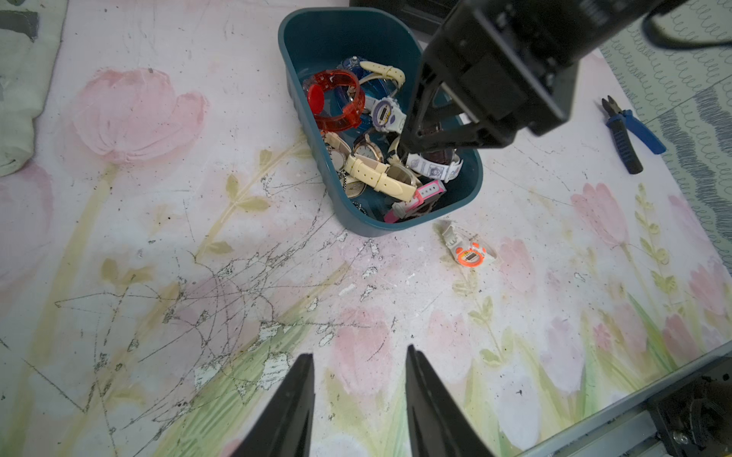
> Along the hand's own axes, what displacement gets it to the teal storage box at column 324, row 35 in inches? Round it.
2 left / 5 up / 12 forward
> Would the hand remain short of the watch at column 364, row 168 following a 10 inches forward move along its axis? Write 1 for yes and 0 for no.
0
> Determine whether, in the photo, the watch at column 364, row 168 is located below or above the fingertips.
above
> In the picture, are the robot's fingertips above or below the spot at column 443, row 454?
above
